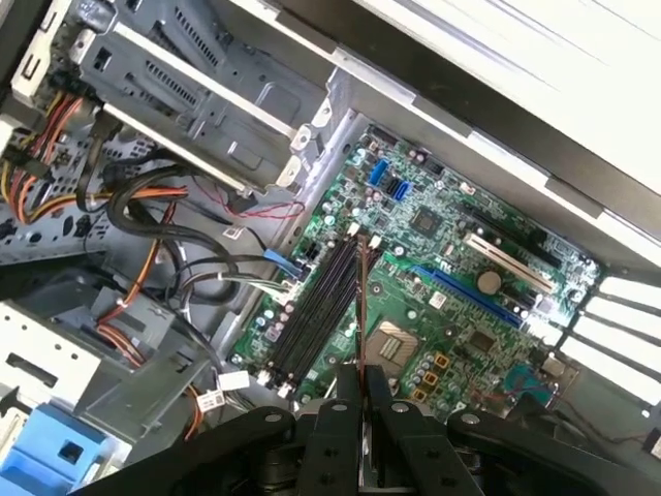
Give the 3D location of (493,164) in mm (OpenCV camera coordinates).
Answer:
(115, -62, 290)

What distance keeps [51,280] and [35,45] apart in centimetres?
16.4

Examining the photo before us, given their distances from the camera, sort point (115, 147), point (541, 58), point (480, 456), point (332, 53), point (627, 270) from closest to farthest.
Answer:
point (480, 456), point (332, 53), point (115, 147), point (627, 270), point (541, 58)

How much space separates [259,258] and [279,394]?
120 millimetres

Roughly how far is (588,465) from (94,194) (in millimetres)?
315

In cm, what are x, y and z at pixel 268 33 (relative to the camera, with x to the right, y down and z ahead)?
(-4.1, -14.3, 26.5)

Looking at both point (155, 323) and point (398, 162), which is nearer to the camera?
point (155, 323)

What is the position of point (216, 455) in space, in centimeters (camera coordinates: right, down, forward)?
(-2.6, 4.6, 9.1)

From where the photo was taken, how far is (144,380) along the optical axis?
27.8 centimetres

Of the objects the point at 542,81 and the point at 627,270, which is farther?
the point at 542,81

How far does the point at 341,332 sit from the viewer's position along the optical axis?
1.196 ft

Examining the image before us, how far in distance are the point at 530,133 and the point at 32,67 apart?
0.241 meters

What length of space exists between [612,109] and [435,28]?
6.93 inches

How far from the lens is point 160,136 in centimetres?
22.2

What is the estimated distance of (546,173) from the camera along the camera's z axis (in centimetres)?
19.9

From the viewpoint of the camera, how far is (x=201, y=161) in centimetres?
22.3

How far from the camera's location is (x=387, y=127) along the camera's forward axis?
34.7 centimetres

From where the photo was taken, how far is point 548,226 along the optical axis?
0.356m

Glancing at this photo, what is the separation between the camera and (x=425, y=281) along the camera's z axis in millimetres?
360

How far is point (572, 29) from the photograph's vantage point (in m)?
0.358

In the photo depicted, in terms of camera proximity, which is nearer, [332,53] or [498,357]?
[332,53]

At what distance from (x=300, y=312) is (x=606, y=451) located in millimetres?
238

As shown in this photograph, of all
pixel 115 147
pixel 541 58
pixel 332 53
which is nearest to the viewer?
pixel 332 53
